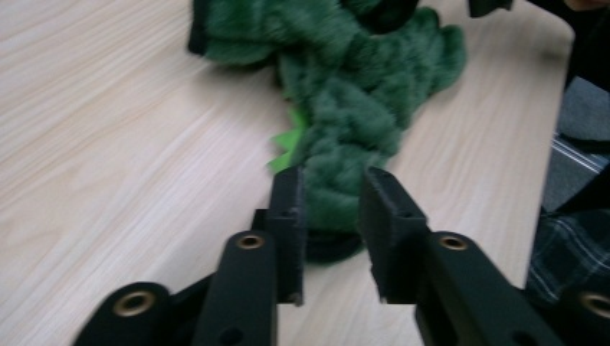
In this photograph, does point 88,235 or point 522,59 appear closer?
point 88,235

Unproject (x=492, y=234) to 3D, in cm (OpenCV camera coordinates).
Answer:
(12.4, 4.0, 20.5)

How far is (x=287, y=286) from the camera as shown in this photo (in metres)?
0.078

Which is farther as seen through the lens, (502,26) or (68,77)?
(502,26)

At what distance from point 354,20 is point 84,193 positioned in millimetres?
192

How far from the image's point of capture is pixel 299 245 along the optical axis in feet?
0.262

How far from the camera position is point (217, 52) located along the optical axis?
0.666 feet

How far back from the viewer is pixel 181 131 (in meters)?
0.198

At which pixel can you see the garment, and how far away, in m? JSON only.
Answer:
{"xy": [346, 108], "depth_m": 0.192}

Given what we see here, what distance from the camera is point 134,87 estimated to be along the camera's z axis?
8.18 inches

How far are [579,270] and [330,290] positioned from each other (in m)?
0.252

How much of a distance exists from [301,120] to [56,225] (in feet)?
0.488

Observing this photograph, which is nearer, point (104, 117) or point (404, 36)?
point (104, 117)

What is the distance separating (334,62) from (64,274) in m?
0.190

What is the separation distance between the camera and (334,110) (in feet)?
0.625

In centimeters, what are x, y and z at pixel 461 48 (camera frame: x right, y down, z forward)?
(12.4, -10.0, 24.8)

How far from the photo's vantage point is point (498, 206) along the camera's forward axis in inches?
8.50

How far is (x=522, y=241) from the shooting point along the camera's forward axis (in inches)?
8.13
